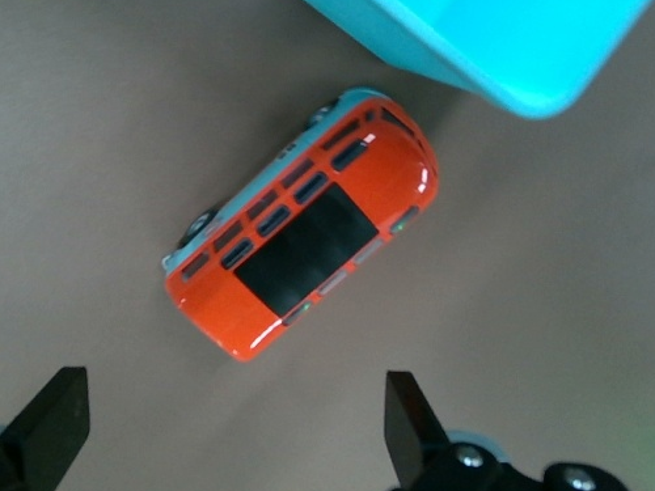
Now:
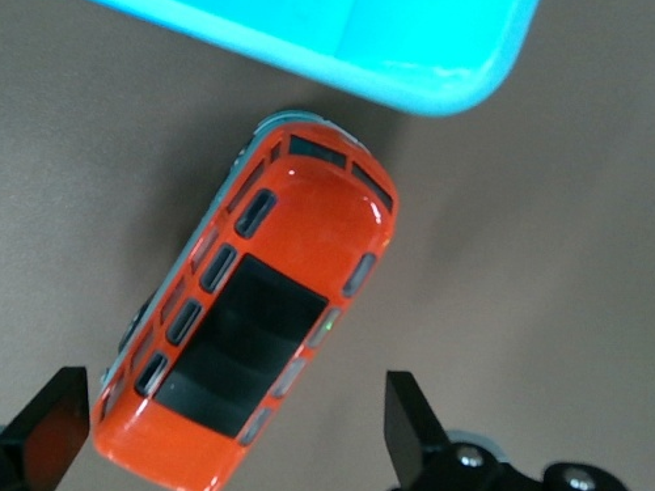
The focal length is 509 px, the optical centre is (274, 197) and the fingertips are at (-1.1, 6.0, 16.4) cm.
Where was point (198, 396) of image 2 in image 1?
[267, 278]
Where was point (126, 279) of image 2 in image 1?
[205, 182]
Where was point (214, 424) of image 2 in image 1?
[271, 304]
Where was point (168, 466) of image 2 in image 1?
[227, 328]
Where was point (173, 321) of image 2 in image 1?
[264, 218]
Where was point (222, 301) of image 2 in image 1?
[307, 212]
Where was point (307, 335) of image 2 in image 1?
[355, 254]
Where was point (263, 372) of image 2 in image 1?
[321, 273]
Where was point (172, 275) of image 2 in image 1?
[258, 186]
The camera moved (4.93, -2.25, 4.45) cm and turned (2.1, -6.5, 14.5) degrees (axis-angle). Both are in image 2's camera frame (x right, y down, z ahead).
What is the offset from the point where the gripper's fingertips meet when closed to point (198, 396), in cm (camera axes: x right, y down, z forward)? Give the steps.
Same point in image 1: (267, 278)
Lens distortion: small
With the camera's turn undone = (267, 278) rotated by (-2.1, 6.5, -14.5) degrees = (348, 290)
Parallax in x = 348 - 198 = 150 px
Pixels from centre = 348 - 274 = 74 px
Depth = (focal length · move right - pixels from centre · move ahead) / parallax = (509 · 4.93 - 74 · 4.45) / 150 = (2509.37 - 329.3) / 150 = 2180.07 / 150 = 14.5 cm
Right of the camera = (x - centre x) · depth / focal length = (198 - 274) · 14.5 / 509 = -2.2 cm
Down from the camera = (y - centre y) · depth / focal length = (396 - 197) · 14.5 / 509 = 5.7 cm
Offset = (right, down, depth) - fingertips = (-2.2, 5.7, 14.5) - (-1.1, 6.0, 16.4) = (-1.1, -0.3, -1.9) cm
Would the fingertips close on that exact spot? yes
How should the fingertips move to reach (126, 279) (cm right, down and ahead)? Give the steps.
Same point in image 1: (205, 182)
Lens distortion: small
With the camera's turn undone = (205, 182) rotated by (-2.1, 6.5, -14.5) degrees = (263, 211)
Parallax in x = 263 - 126 = 137 px
Pixels from centre = 263 - 274 = -11 px
Depth = (focal length · move right - pixels from centre · move ahead) / parallax = (509 · 4.93 - (-11) · 4.45) / 137 = (2509.37 - (-48.95)) / 137 = 2558.32 / 137 = 18.7 cm
Right of the camera = (x - centre x) · depth / focal length = (126 - 274) · 18.7 / 509 = -5.4 cm
Down from the camera = (y - centre y) · depth / focal length = (279 - 197) · 18.7 / 509 = 3.0 cm
Offset = (right, down, depth) - fingertips = (-5.4, 3.0, 18.7) - (-1.1, 6.0, 16.4) = (-4.3, -3.0, 2.3) cm
Would the fingertips close on that exact spot? no
